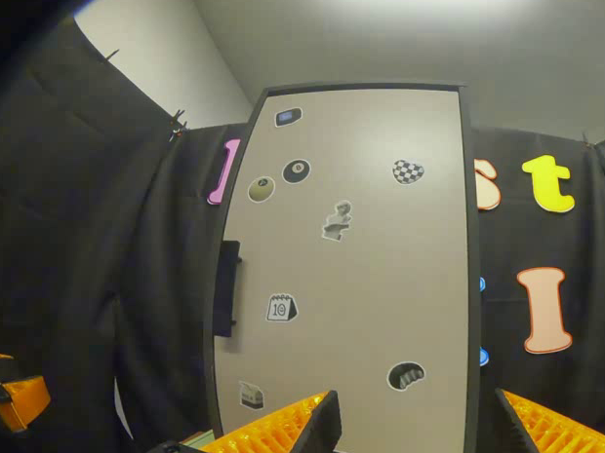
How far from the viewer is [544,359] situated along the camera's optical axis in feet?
2.161

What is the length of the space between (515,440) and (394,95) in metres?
0.552

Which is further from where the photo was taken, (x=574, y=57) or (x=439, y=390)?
(x=574, y=57)

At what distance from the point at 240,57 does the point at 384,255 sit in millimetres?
2722

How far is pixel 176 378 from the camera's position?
933mm

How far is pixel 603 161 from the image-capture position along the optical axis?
0.714 metres

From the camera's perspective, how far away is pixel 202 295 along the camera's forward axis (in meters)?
1.013

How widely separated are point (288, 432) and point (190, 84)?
9.554 ft

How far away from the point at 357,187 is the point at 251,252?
18.5 cm

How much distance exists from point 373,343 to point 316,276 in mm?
123

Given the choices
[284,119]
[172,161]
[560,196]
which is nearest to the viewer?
[284,119]

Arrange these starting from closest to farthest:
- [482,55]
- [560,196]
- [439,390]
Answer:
1. [439,390]
2. [560,196]
3. [482,55]

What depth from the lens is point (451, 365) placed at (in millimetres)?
307

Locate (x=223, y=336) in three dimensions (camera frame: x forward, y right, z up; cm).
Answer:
(41.4, -12.3, -16.8)

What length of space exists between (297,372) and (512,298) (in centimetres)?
77.2

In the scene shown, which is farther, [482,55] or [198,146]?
[482,55]

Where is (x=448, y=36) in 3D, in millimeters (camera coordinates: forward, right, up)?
(1718, 855, 1643)

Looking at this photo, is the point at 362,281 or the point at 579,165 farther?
the point at 579,165

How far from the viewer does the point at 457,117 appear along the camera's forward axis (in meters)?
0.430

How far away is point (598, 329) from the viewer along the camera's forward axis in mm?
522

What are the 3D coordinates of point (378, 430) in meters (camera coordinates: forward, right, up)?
(0.306, 0.072, -0.289)

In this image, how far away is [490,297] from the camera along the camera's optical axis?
0.804 meters

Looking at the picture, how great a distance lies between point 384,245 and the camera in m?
0.391
